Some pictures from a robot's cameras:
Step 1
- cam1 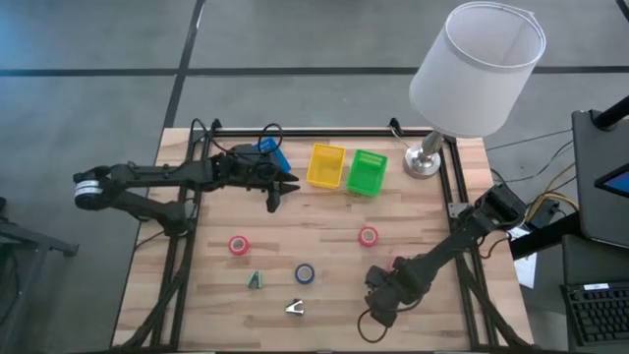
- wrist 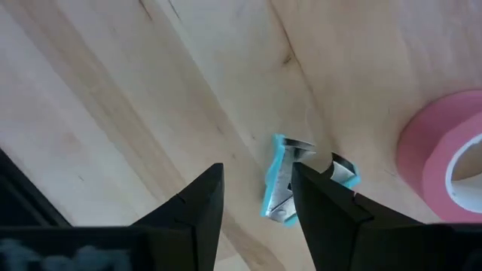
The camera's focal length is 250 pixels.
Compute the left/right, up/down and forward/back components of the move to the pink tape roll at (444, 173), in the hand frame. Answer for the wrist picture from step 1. Right 3.0 inches, up 0.2 inches and back 0.2 inches.
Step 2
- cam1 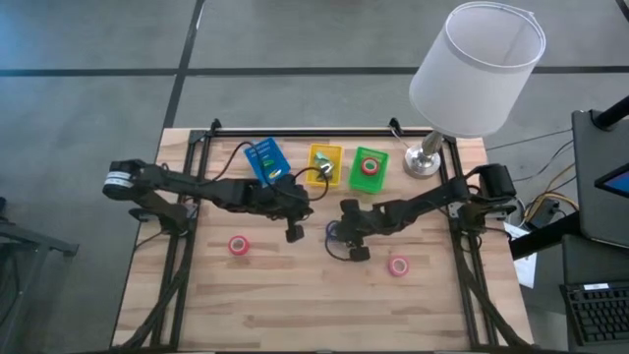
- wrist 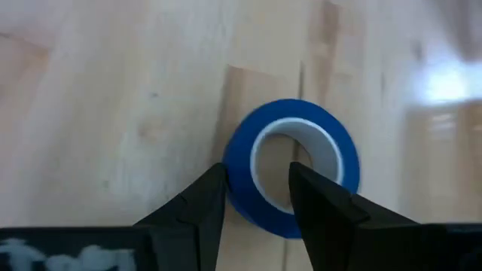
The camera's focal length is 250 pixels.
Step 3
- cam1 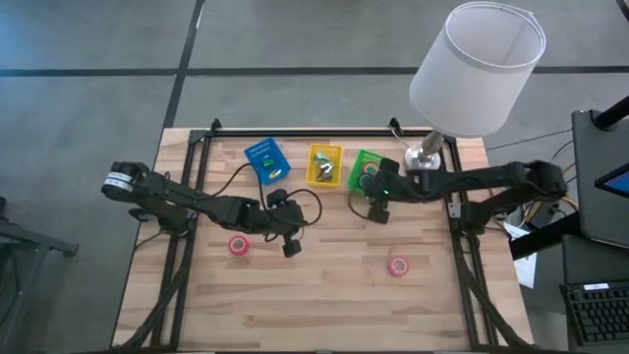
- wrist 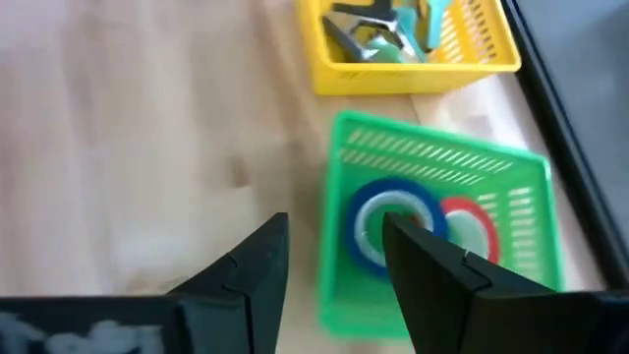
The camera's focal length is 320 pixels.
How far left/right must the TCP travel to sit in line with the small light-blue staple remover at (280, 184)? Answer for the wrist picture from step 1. Right 0.5 inches.
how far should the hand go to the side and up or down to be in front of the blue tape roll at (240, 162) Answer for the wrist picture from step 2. Left 0.4 inches and up 0.3 inches.
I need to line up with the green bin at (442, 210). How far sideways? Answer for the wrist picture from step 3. Right 2.8 inches.
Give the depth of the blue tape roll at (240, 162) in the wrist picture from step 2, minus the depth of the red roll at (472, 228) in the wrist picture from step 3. -3.8 inches.
